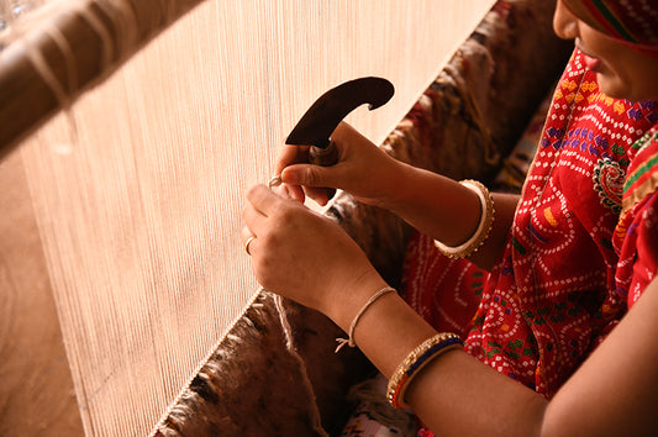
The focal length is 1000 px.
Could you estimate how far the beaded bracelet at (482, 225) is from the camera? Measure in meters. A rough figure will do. 1.10
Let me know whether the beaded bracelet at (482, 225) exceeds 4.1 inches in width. No.
